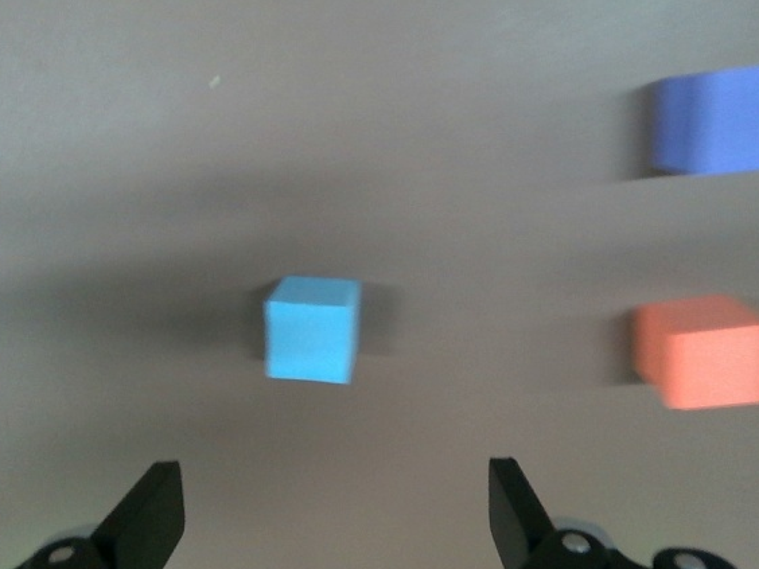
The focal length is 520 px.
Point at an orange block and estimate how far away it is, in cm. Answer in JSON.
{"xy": [704, 350], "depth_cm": 35.5}
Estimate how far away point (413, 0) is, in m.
0.35
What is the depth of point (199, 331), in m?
0.44
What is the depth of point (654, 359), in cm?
38.7
